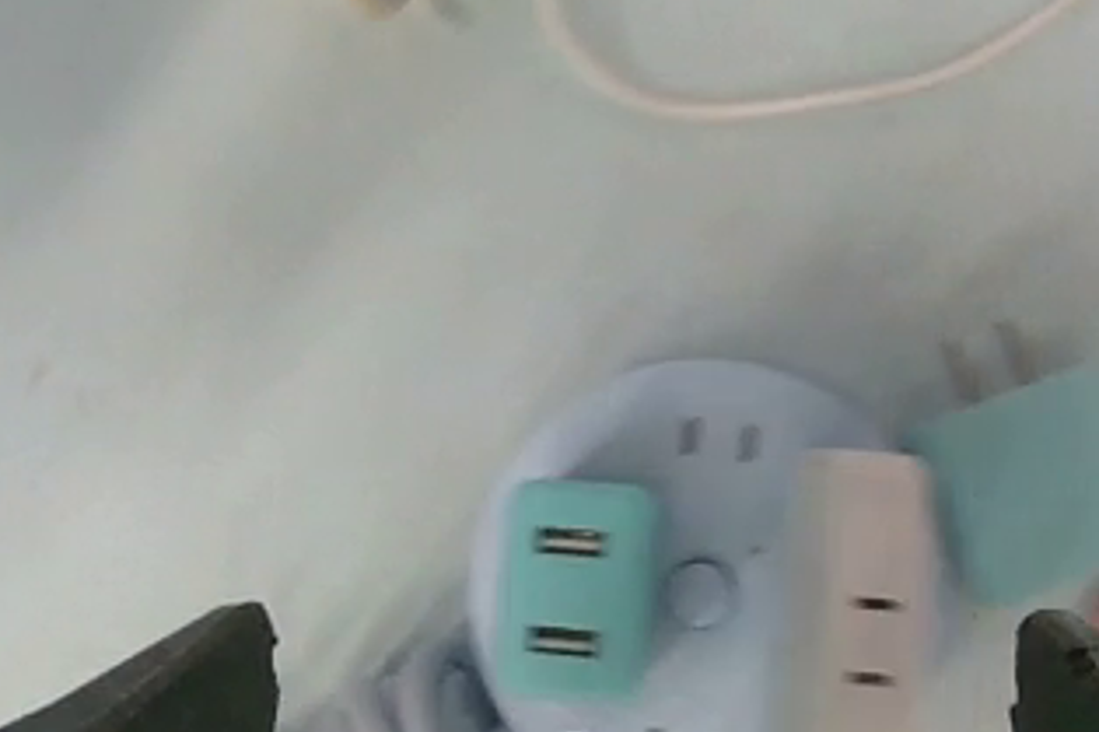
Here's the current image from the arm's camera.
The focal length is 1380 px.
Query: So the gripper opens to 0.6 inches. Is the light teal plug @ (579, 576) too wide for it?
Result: Yes.
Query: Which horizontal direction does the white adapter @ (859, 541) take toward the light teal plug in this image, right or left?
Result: left
